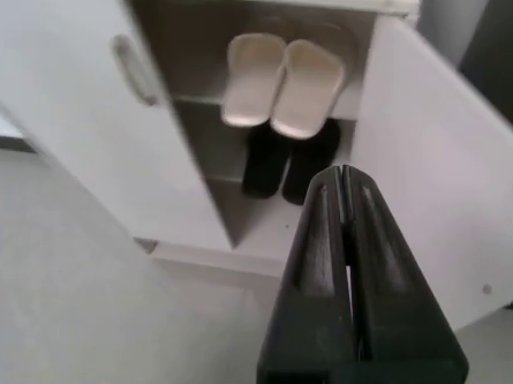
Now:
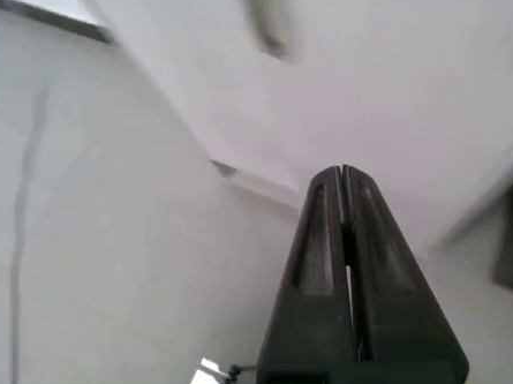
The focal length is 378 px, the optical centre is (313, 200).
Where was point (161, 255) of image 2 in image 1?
[93, 342]
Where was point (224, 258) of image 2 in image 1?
[158, 330]
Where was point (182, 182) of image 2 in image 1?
[106, 266]
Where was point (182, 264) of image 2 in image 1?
[116, 346]
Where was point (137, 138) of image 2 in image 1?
[53, 234]
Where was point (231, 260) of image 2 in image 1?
[165, 329]
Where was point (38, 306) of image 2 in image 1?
out of view
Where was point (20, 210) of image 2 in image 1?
out of view
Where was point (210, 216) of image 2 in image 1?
[138, 292]
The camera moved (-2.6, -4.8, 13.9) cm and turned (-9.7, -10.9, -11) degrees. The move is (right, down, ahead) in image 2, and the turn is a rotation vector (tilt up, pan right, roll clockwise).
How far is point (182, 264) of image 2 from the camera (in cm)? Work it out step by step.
Match in image 1: (116, 346)
Lens distortion: small
Without the rotation = (116, 346) rotated by (9.7, 10.9, 11) degrees = (190, 240)
Disparity in y = 240 − 264 = -24 px
Pixels from centre = 240 − 200 = 40 px
Depth = (focal length × move down − pixels from centre × move ahead) / disparity = (378 × (-4.8) − 40 × 13.9) / (-24) = (-1814.4 − 556) / (-24) = -2370.4 / (-24) = 98.8 cm
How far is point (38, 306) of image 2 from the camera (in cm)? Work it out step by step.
Match in image 1: out of view, so can't triangulate
Depth ≈ 101.0 cm
